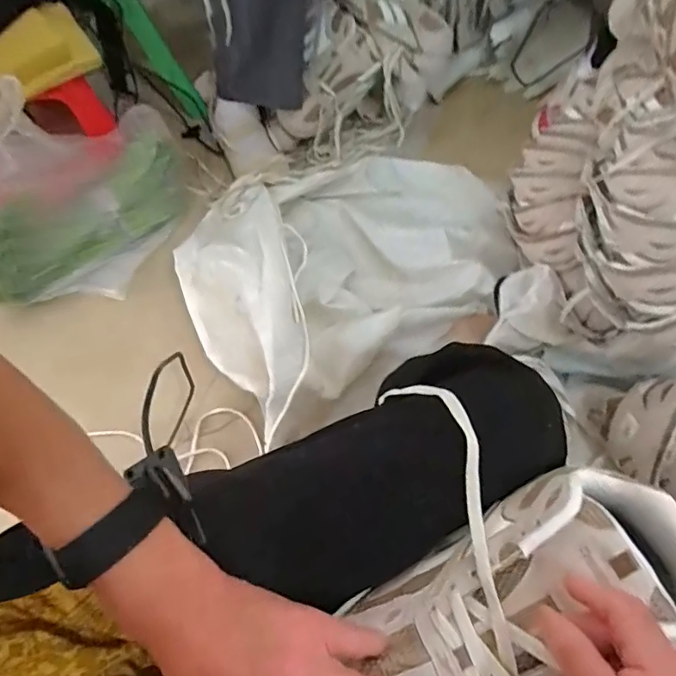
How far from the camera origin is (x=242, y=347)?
2.252ft

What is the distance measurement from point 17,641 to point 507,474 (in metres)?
0.30

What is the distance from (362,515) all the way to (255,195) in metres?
0.66

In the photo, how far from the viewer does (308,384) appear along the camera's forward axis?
687 millimetres

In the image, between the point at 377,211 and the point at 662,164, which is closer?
the point at 662,164

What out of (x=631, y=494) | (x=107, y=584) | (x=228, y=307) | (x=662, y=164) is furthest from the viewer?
(x=228, y=307)

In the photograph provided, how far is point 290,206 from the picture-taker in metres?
0.89

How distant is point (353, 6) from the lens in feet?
2.67

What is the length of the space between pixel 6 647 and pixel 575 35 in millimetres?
1380

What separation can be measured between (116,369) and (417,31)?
2.439 ft

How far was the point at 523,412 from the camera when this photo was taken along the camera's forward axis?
13.84 inches

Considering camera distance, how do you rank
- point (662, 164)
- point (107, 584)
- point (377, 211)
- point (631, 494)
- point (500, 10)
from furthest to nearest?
point (500, 10) → point (377, 211) → point (662, 164) → point (631, 494) → point (107, 584)

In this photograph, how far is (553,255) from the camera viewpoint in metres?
0.74

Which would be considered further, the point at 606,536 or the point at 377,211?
the point at 377,211

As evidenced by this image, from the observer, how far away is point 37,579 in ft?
0.85

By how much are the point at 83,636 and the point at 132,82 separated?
1077 mm

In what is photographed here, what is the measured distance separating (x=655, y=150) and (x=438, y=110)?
62.7 cm

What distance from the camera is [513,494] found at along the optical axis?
1.111 feet

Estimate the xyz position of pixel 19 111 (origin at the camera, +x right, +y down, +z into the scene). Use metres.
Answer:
(-0.466, -0.331, 0.748)

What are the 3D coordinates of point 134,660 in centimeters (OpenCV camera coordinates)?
(-12.1, 19.3, 30.5)

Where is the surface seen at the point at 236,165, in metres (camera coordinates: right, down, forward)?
(-0.201, -0.343, 1.019)

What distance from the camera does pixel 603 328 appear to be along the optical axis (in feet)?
2.38

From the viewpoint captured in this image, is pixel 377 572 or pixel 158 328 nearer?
pixel 377 572
